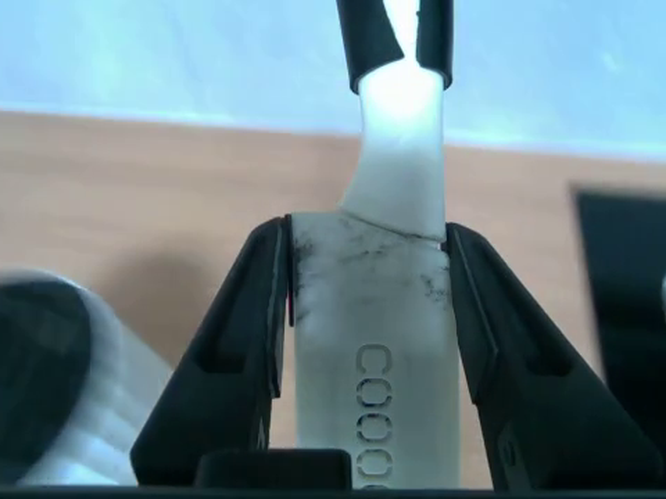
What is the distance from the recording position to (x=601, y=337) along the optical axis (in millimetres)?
418

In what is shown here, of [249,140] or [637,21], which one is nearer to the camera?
[637,21]

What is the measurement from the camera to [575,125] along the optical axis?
1.737 feet

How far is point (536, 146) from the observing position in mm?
562

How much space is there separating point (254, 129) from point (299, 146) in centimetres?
7.6

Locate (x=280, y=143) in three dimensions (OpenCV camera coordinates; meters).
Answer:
(-0.072, -0.145, 0.617)

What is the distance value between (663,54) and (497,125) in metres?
0.173

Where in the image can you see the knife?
(375, 300)

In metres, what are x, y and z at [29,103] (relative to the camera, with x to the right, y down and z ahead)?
(-0.487, -0.235, 0.716)

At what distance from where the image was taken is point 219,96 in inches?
24.35

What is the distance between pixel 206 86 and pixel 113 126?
0.185 metres

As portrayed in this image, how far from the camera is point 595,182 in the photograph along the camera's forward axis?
1.789ft

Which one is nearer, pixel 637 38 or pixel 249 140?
pixel 637 38

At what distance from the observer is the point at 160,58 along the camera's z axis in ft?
1.951

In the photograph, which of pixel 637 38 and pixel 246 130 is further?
pixel 246 130

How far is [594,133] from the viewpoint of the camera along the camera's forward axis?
532 mm

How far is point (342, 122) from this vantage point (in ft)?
1.973

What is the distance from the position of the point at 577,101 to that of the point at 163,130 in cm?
54.7
